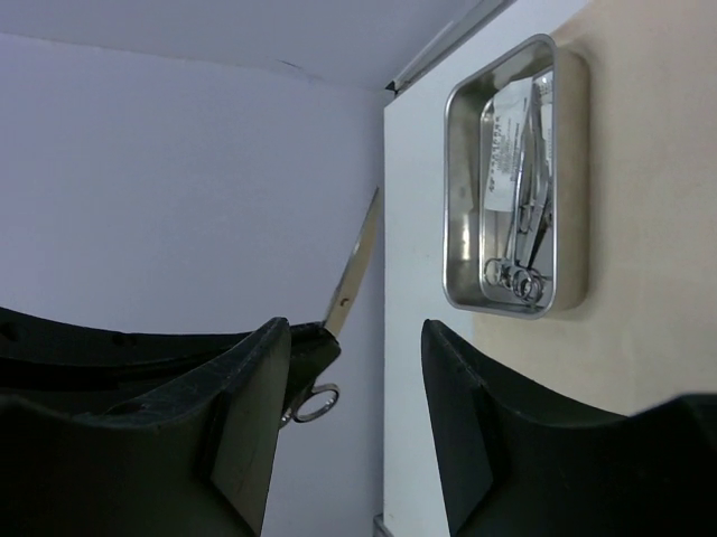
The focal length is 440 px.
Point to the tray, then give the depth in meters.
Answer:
(571, 169), 0.353 meters

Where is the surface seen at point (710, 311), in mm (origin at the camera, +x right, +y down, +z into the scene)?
(225, 28, 277)

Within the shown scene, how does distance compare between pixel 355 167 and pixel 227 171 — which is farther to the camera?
pixel 355 167

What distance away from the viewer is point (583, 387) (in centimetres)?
36.5

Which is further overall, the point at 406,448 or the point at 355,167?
the point at 355,167

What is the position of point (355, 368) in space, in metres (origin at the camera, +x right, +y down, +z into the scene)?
(-0.001, 0.172, 0.747)

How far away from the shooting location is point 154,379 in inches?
5.86

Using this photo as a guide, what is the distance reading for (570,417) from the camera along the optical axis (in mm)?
65

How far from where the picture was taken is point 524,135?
0.423m

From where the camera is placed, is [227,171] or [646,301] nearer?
[646,301]

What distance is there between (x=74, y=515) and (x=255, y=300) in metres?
0.660

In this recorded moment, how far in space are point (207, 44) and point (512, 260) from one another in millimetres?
518

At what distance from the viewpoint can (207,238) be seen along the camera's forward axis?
0.665 m

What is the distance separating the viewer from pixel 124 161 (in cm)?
62.4

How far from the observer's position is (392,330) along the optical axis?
0.712m

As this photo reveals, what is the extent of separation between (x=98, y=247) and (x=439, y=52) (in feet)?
1.817

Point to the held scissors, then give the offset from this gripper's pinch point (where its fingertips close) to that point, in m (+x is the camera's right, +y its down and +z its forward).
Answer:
(356, 263), offset (0.003, -0.020, 0.028)

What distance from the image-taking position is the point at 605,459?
0.141ft

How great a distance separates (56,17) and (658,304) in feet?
2.398
